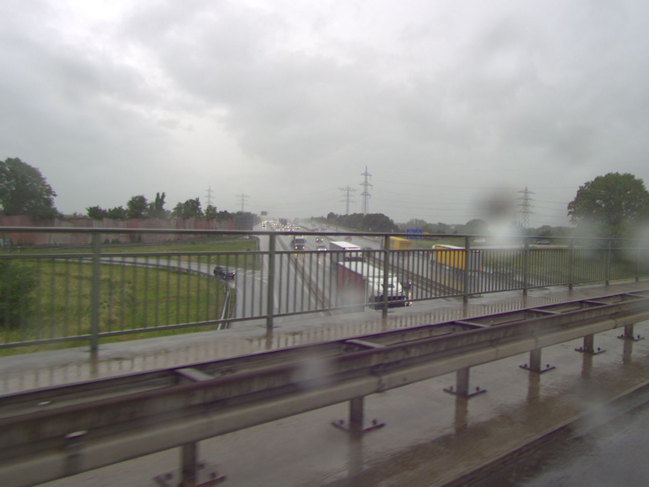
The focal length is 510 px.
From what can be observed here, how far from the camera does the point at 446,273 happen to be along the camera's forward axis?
31.3ft

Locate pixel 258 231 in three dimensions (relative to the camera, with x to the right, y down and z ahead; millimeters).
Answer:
(-909, -157, 7041)

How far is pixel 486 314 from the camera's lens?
853 cm

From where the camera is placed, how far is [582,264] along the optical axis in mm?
13341

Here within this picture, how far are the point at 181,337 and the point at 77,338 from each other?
6250mm

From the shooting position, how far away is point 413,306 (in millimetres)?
9092

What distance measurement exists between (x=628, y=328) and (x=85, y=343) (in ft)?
102

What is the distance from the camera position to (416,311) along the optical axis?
8588 millimetres

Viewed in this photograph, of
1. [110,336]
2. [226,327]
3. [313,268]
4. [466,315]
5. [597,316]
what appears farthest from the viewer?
[226,327]

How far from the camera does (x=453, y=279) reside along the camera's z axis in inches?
390

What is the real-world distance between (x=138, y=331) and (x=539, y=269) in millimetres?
30487

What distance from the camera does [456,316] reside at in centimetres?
820

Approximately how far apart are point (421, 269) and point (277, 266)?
3.12 meters

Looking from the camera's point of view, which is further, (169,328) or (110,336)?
(169,328)

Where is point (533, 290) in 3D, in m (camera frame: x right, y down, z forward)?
(4.93, 1.07, 11.86)

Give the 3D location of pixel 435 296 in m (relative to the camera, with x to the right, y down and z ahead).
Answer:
(2.06, 0.94, 9.44)

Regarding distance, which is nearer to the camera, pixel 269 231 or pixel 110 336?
pixel 269 231

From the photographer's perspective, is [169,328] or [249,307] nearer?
[249,307]

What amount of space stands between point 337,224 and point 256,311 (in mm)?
1995

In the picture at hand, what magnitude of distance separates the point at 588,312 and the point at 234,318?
125ft

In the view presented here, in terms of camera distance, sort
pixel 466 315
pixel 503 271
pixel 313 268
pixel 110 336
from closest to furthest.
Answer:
pixel 313 268 → pixel 466 315 → pixel 503 271 → pixel 110 336

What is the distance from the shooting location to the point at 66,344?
29.7 metres

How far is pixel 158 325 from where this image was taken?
3878 centimetres
